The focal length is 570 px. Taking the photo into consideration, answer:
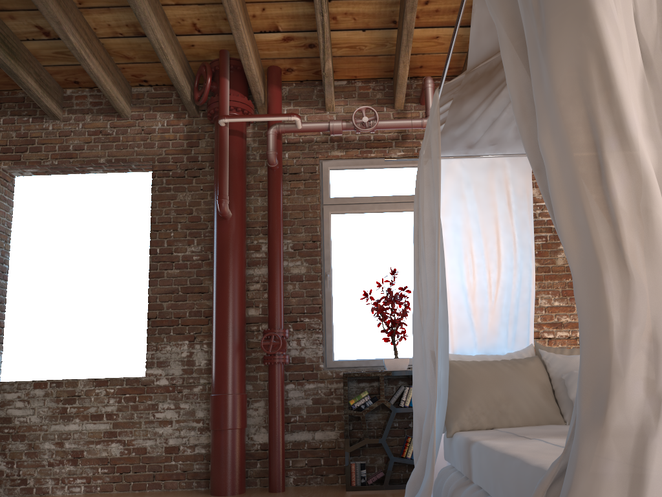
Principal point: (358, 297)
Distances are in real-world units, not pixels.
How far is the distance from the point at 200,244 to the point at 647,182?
13.4 feet

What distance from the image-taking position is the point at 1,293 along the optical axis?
4804 mm

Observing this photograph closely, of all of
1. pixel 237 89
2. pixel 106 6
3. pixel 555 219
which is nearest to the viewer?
pixel 555 219

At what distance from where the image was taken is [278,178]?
4556mm

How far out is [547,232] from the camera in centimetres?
473

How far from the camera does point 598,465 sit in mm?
1038

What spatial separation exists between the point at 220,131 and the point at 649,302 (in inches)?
153

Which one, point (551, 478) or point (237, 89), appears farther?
point (237, 89)

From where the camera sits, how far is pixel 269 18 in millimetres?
4168

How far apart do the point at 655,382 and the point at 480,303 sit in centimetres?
230

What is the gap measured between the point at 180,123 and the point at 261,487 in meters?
3.10

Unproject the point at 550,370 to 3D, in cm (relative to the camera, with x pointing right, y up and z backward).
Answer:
(104, -39, -309)

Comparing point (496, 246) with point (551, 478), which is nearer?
point (551, 478)

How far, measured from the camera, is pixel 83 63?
13.6 ft

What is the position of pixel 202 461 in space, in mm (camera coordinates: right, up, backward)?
(-1211, -1265, -4424)

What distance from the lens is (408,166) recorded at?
492cm

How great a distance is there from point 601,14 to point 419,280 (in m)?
2.08

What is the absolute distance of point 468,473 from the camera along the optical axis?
243cm

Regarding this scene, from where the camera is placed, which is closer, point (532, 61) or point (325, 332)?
point (532, 61)

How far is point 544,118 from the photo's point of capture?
4.24ft

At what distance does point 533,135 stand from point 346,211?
3.42m

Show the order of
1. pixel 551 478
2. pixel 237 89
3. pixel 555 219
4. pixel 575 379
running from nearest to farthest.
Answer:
1. pixel 551 478
2. pixel 555 219
3. pixel 575 379
4. pixel 237 89

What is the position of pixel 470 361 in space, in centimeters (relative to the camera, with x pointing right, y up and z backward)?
(61, -35, -313)
